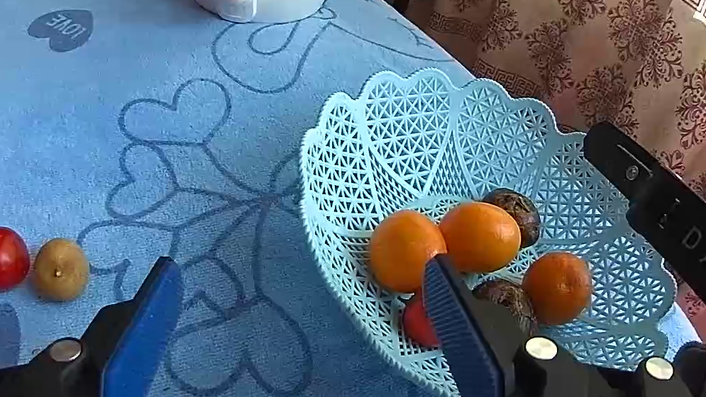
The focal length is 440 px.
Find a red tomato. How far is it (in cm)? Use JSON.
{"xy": [1, 261], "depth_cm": 15.6}
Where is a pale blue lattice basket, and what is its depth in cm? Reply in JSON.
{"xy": [423, 143], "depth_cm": 26.7}
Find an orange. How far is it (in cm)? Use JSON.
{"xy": [404, 242], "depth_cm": 19.1}
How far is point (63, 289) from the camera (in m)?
0.160
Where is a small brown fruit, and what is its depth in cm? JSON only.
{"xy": [60, 274], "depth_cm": 15.9}
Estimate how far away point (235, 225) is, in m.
0.219
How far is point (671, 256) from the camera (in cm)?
8.6
